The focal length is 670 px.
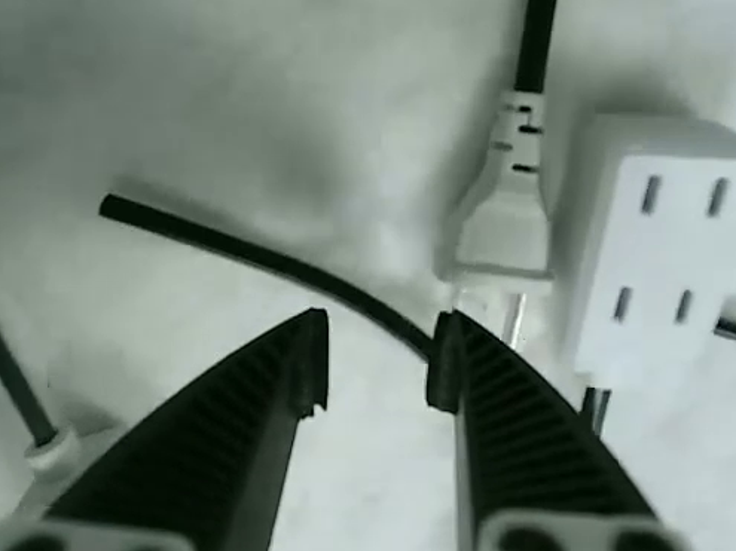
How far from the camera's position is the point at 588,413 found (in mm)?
166

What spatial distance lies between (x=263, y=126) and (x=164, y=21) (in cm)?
2.7

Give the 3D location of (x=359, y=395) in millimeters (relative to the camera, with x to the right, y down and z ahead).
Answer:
(-2, 29, 165)

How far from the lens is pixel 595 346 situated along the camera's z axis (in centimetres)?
13.9

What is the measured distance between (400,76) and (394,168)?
1.9cm

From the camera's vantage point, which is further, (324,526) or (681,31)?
(324,526)

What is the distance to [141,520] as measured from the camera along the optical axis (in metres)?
0.083

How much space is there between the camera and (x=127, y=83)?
0.436 ft

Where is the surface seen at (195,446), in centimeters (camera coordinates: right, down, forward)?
(-2.4, 2.4, 9.6)

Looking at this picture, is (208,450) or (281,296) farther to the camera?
(281,296)

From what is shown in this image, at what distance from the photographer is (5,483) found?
167 mm

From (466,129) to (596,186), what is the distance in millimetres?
29

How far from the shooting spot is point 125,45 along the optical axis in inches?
5.12

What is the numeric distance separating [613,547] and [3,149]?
0.427 feet

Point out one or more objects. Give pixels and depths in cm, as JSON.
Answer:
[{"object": "outlet block", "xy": [653, 260], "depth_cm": 13.1}, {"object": "white two-prong plug", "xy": [503, 223], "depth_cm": 13.9}, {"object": "worktop", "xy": [177, 37], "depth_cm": 13.0}]

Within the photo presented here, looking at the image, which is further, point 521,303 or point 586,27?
point 521,303

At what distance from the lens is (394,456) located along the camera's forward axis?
6.79 inches

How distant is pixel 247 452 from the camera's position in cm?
9.5
